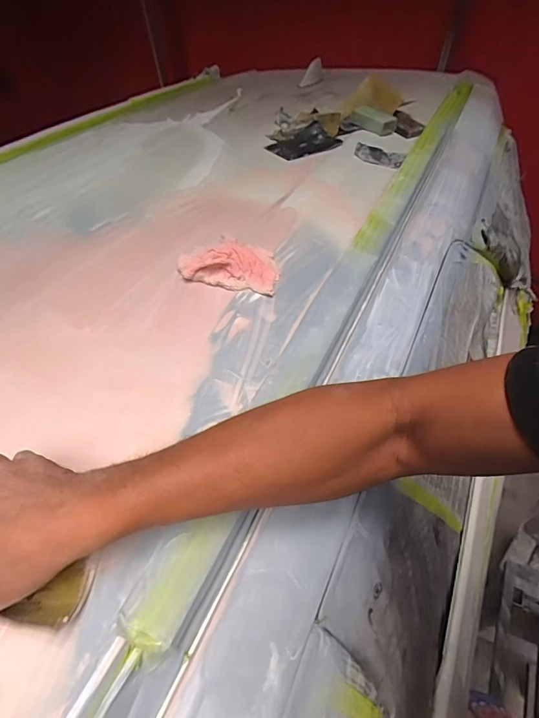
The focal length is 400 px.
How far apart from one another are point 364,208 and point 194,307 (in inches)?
15.35

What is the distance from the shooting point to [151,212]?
71.9cm

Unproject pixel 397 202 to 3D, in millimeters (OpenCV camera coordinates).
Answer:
(211, -260, 660)

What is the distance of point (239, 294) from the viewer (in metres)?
0.52

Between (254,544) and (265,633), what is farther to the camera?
(254,544)

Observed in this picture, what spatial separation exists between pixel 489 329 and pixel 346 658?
2.878 ft

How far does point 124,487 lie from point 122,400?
186 mm

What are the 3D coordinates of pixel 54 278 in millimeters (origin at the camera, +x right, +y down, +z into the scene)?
(-313, -117, 581)

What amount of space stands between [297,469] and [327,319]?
23.8 cm

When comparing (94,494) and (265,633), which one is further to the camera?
(265,633)

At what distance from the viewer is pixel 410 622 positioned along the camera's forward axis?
0.47m

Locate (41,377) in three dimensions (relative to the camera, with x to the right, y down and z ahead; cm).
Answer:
(-26.2, 2.1, 45.7)

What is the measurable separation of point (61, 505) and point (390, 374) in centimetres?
35.2

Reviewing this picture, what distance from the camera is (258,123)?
101.2 centimetres

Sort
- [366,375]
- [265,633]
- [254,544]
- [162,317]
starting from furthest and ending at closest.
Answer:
1. [162,317]
2. [366,375]
3. [254,544]
4. [265,633]

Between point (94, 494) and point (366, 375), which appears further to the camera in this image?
point (366, 375)

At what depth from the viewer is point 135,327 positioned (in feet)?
1.64

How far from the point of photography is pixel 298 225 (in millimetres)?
632

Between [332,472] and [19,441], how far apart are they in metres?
0.32

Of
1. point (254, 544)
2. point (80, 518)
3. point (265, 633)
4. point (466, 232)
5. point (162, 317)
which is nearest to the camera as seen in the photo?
point (80, 518)

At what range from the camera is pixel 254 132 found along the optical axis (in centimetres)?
98.2

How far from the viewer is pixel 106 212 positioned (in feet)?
2.60

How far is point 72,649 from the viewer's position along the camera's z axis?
0.938 feet
